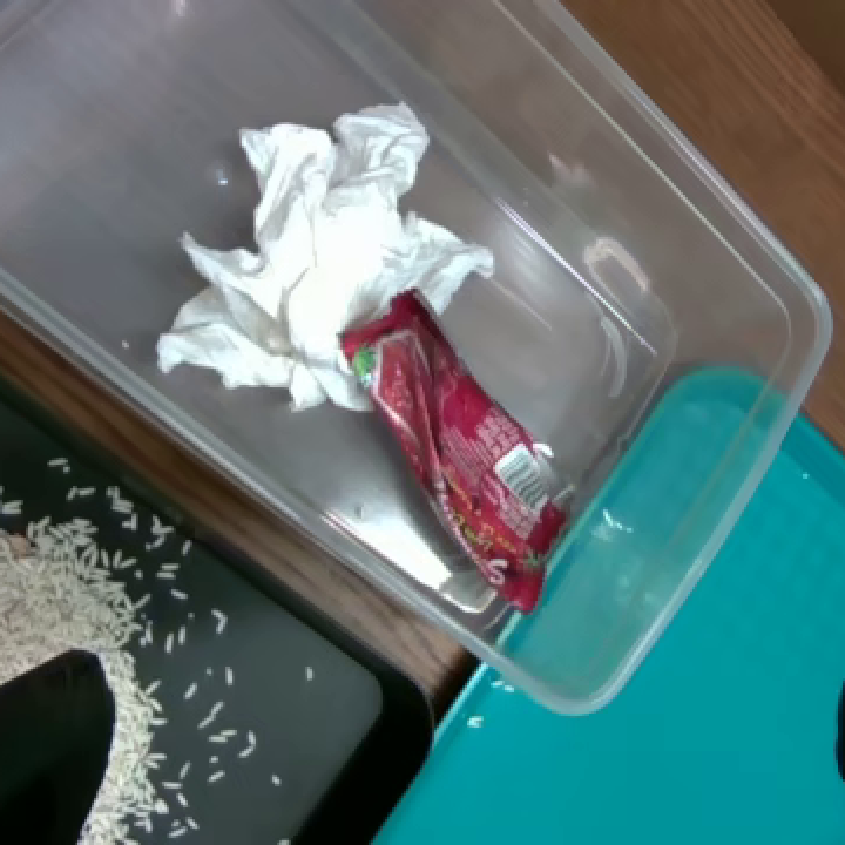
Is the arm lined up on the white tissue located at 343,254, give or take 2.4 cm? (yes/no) no
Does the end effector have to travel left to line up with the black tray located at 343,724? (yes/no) yes
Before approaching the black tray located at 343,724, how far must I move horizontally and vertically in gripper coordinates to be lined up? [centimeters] left: 5.6 cm; down: 17.9 cm
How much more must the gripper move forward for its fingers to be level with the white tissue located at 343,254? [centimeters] around 20.3 cm
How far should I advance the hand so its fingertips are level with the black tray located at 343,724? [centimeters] around 15.9 cm
